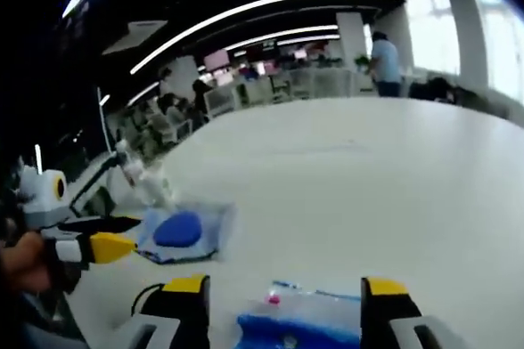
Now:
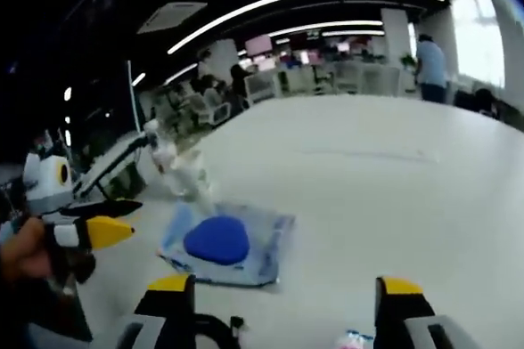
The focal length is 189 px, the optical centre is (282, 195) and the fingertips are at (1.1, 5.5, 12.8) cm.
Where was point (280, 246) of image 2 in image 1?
[223, 226]
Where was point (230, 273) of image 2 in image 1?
[186, 252]
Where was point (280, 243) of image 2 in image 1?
[223, 224]
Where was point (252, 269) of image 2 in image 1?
[202, 246]
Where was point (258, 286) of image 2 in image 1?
[207, 257]
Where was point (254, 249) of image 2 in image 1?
[205, 232]
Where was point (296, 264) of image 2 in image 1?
[239, 240]
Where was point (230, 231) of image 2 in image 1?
[187, 223]
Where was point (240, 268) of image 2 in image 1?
[193, 247]
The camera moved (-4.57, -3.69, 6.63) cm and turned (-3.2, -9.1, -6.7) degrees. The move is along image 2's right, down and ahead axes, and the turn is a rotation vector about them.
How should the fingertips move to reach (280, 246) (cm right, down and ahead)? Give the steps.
Same point in image 1: (223, 226)
Lens distortion: small
Corrected for the turn = (223, 226) rotated by (3.2, 9.1, 6.7) degrees = (252, 209)
Shift in y = 209 − 246 = -37 px
Pixels from centre = 209 − 195 = 14 px
Depth = (focal length × move down − pixels from centre × move ahead) ÷ shift = (189 × (-3.69) − 14 × 6.63) ÷ (-37) = (-697.41 − 92.82) ÷ (-37) = -790.23 ÷ (-37) = 21.4 cm
Right of the camera = (x − centre x) × depth ÷ focal length = (280 − 282) × 21.4 ÷ 189 = -0.2 cm
Down from the camera = (y − centre y) × depth ÷ focal length = (246 − 195) × 21.4 ÷ 189 = 5.8 cm
Offset = (right, down, depth) − fingertips = (-0.2, 5.8, 21.4) − (1.1, 5.5, 12.8) = (-1.3, 0.3, 8.6) cm
If I closed now, would that point be between the fingertips? no
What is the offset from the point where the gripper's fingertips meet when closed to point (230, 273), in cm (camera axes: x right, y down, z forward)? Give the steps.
Same point in image 1: (186, 252)
Lens distortion: large, but it mostly cancels out here
Corrected for the turn = (186, 252) rotated by (3.2, 9.1, 6.7) degrees = (217, 228)
Shift in y = 228 − 273 = -45 px
Pixels from centre = 228 − 195 = 33 px
Depth = (focal length × move down − pixels from centre × move ahead) ÷ shift = (189 × (-3.69) − 33 × 6.63) ÷ (-45) = (-697.41 − 218.79) ÷ (-45) = -916.2 ÷ (-45) = 20.4 cm
Right of the camera ≈ -6.2 cm
Down from the camera ≈ 9.3 cm
Offset = (right, down, depth) − fingertips = (-6.2, 9.3, 20.4) − (1.1, 5.5, 12.8) = (-7.3, 3.8, 7.6) cm
If I closed now, would that point be between the fingertips? no
